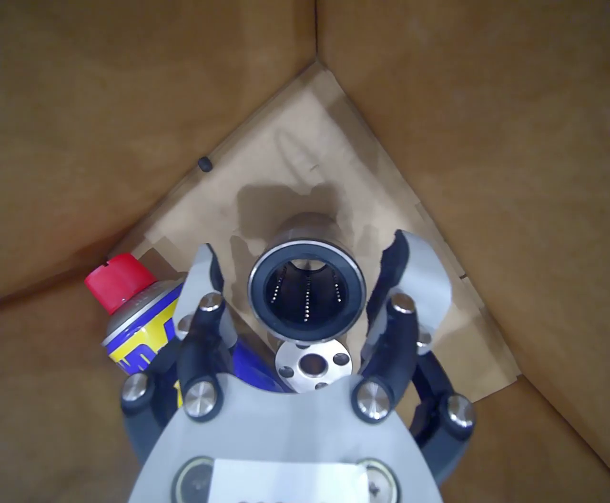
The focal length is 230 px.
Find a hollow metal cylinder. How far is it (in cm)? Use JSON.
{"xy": [306, 285], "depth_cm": 13.8}
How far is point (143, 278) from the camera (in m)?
0.146
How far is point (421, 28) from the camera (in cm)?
5.6
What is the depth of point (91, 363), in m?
0.134
